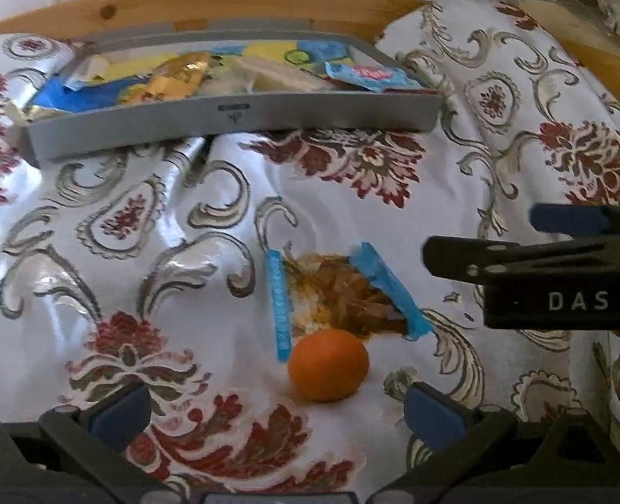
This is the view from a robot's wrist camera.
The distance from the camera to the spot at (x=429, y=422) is 10.9 cm.
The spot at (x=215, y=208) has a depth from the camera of 23.9 cm.
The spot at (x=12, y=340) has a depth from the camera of 16.8 cm.
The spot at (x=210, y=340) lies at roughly 20.1 cm from the camera.
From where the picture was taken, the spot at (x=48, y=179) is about 26.8 cm away.
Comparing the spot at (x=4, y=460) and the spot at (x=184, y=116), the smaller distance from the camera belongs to the spot at (x=4, y=460).
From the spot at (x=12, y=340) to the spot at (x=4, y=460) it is 15.5 cm.
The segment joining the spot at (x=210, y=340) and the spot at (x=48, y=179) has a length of 20.3 cm.
